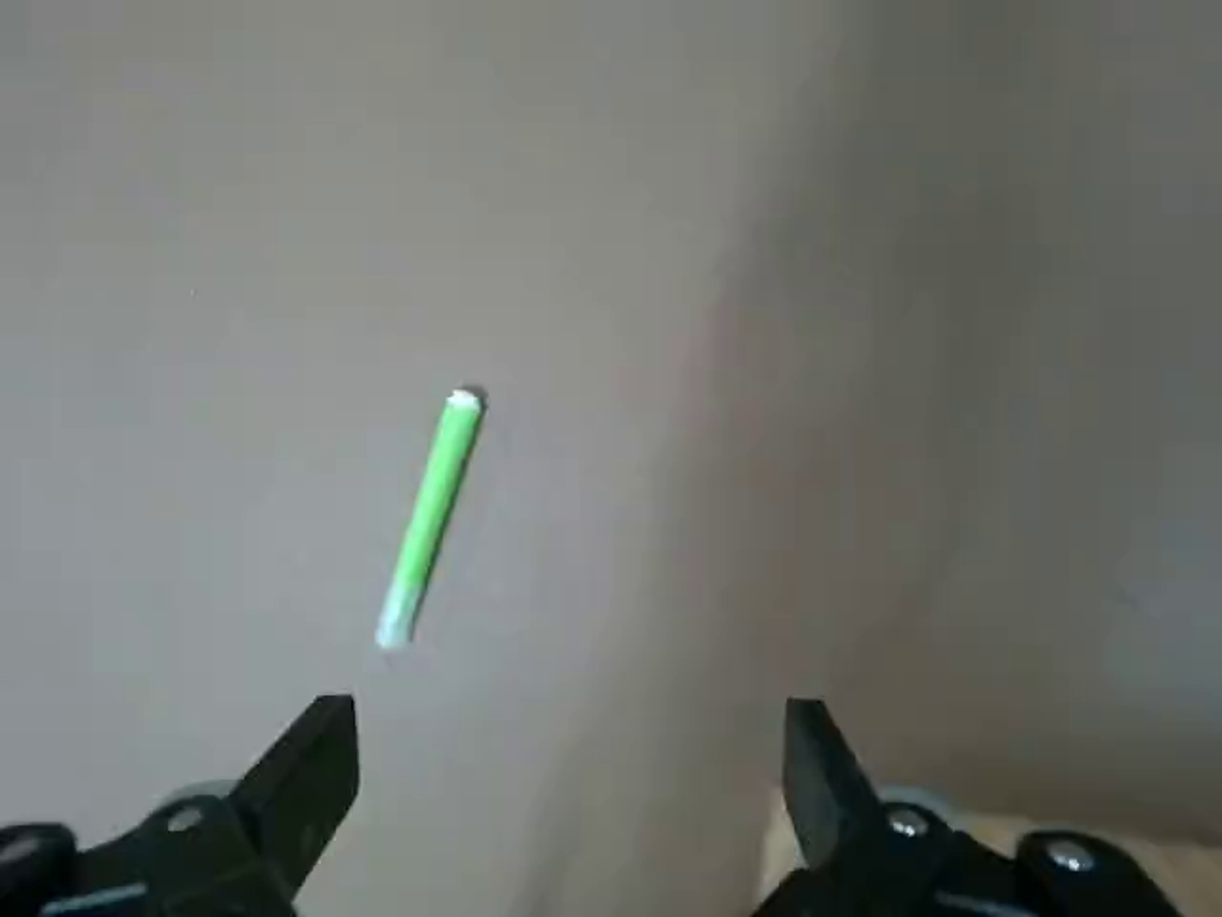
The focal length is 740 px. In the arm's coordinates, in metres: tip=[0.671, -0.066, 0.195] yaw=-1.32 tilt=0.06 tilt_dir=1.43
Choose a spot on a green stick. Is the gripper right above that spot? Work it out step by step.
Green stick: pixel (430, 514)
Where the gripper would land: (626, 539)
Gap right in the picture ≈ -0.090 m
Gap up in the picture ≈ 0.012 m
Picture right, in the arm's axes = (cos(yaw), sin(yaw)) = (cos(-1.32), sin(-1.32)) = (0.248, -0.969)
Picture up, in the arm's axes = (-sin(yaw), cos(yaw)) = (0.969, 0.248)
Move = gap right × picture right + gap up × picture up = -0.090 × (0.248, -0.969) + 0.012 × (0.969, 0.248) = (-0.011, 0.090) m
New position = tip + move = (0.671, -0.066) + (-0.011, 0.090) = (0.660, 0.024) m
Distance to move = √((-0.011)² + 0.090²) = 0.091 m
Lined up (within 0.02 m)? 0.091 ≥ 0.02, so no
